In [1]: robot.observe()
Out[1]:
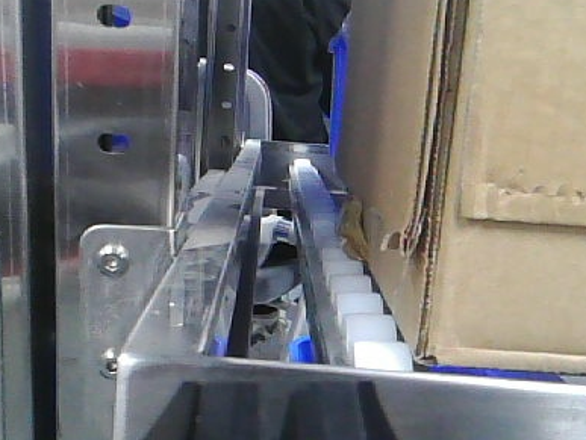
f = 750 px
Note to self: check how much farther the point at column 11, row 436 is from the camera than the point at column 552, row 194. 98 millimetres
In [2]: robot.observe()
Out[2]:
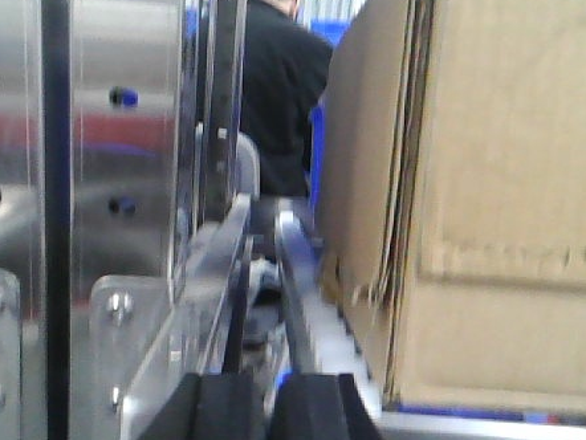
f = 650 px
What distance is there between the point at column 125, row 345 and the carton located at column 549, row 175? 200 millimetres
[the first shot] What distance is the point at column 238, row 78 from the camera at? 852 millimetres
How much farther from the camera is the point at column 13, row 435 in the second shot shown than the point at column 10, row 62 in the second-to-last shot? 42 millimetres
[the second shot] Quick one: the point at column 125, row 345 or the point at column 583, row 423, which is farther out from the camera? the point at column 125, row 345
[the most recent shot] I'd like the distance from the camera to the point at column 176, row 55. 278 millimetres
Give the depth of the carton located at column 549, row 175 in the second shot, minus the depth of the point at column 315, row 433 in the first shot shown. 141 millimetres
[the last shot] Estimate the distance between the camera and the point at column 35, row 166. 281 millimetres
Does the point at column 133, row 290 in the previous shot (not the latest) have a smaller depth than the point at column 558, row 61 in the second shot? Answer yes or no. no
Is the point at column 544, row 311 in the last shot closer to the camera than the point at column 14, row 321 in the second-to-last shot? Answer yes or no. yes
